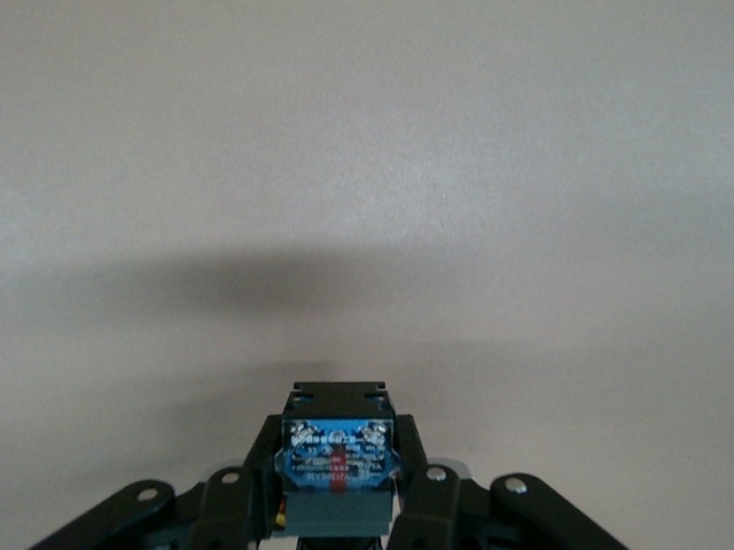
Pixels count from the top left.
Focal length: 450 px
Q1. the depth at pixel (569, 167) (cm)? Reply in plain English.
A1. 20.5 cm from the camera.

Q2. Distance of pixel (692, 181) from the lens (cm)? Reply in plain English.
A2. 20.9 cm, roughly.

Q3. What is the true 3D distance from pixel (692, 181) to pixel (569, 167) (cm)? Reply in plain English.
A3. About 6.1 cm, straight-line.

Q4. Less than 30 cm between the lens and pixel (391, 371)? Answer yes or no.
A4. yes

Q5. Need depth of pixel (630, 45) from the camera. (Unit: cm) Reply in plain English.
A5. Its depth is about 20.2 cm.

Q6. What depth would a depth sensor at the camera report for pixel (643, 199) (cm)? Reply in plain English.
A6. About 20.9 cm from the camera.

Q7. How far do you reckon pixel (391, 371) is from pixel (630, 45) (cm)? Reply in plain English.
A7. ~18.7 cm

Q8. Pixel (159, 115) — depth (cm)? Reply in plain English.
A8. The depth is 19.2 cm.

